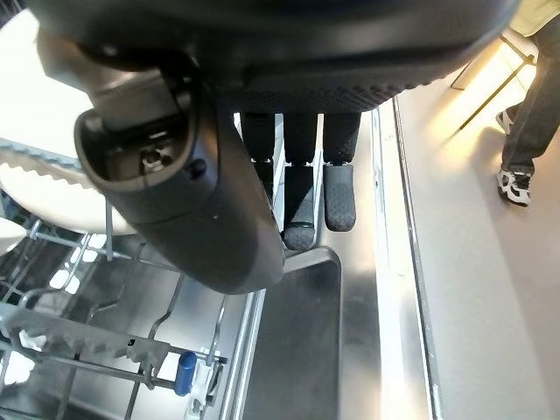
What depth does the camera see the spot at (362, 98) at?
It's 64 mm away.
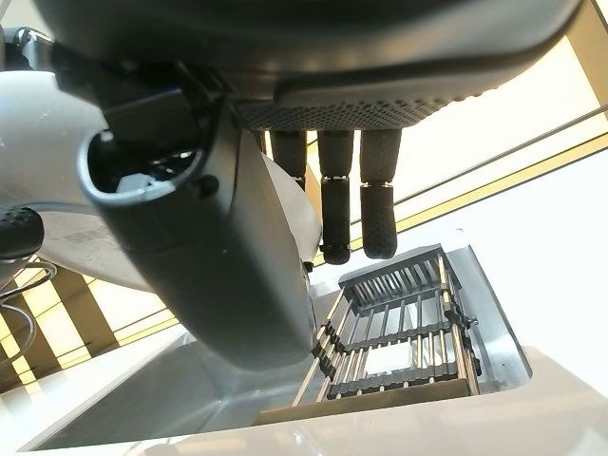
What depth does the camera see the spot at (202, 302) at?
It's 68 mm away.
